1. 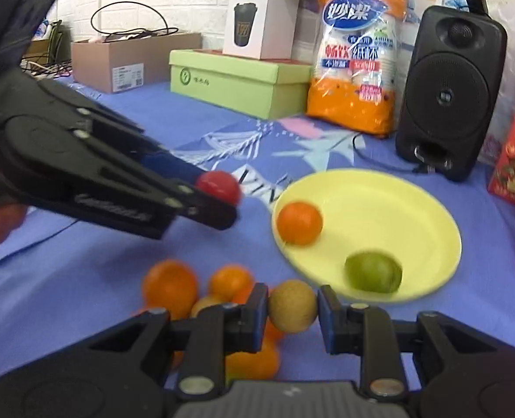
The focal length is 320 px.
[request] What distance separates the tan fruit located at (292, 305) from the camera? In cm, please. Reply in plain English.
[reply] The z-distance from the camera to the tan fruit located at (292, 305) is 12.6 cm.
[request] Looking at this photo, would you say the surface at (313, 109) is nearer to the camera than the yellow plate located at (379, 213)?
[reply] Nope
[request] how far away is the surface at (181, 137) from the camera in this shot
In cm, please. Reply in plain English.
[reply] The estimated depth of the surface at (181, 137) from the camera is 45.3 cm.
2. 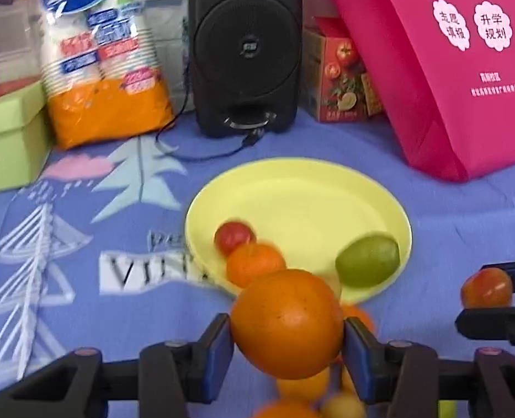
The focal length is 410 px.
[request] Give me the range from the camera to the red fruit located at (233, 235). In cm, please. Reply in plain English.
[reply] The distance between the lens and the red fruit located at (233, 235) is 30.3 cm.
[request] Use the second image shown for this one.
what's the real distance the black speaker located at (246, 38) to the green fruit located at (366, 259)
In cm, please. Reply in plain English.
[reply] The vector from the black speaker located at (246, 38) to the green fruit located at (366, 259) has a length of 27.5 cm.
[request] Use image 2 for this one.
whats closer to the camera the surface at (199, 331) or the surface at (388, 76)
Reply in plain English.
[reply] Between the surface at (199, 331) and the surface at (388, 76), the one that comes first in depth is the surface at (199, 331).
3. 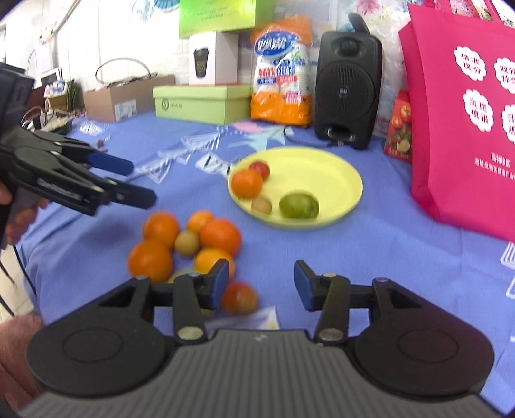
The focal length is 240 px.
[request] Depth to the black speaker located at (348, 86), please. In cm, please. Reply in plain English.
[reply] From the look of it, the black speaker located at (348, 86) is 37.4 cm from the camera.
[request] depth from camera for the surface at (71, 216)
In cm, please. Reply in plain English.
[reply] Looking through the camera, the surface at (71, 216) is about 27.1 cm away.
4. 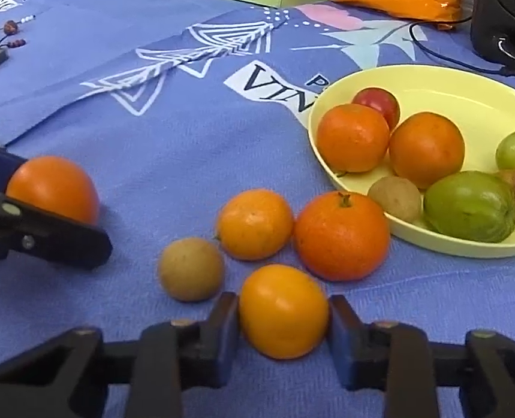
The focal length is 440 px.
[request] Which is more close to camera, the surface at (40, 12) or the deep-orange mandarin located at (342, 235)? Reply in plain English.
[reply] Looking at the surface at (40, 12) and the deep-orange mandarin located at (342, 235), what sits nearer the lens is the deep-orange mandarin located at (342, 235).
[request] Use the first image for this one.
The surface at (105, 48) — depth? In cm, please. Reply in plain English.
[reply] The scene depth at the surface at (105, 48) is 59.1 cm.
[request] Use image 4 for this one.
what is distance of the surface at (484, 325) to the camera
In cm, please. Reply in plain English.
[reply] The surface at (484, 325) lies at roughly 16.5 cm from the camera.
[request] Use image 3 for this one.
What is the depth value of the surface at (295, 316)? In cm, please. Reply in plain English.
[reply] The distance from the camera to the surface at (295, 316) is 17.5 cm.
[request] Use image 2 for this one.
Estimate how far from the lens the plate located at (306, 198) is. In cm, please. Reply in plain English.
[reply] From where the picture was taken, the plate located at (306, 198) is about 38.3 cm away.
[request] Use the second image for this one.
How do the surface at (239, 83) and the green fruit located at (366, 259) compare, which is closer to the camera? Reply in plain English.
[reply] Between the surface at (239, 83) and the green fruit located at (366, 259), the one more in the foreground is the green fruit located at (366, 259).
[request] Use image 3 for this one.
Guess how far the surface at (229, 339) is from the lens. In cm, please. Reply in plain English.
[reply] The surface at (229, 339) has a depth from the camera of 5.4 cm.
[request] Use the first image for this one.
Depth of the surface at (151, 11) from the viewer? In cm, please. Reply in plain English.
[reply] From the look of it, the surface at (151, 11) is 82.7 cm from the camera.
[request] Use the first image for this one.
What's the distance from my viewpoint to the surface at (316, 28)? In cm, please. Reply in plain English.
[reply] The depth of the surface at (316, 28) is 54.7 cm.
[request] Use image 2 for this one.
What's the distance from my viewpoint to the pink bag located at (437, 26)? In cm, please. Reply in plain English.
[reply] The pink bag located at (437, 26) is at a depth of 41.3 cm.
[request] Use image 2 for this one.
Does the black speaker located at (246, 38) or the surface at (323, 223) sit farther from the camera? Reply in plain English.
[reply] Seen from the camera, of the black speaker located at (246, 38) and the surface at (323, 223) the further one is the black speaker located at (246, 38).
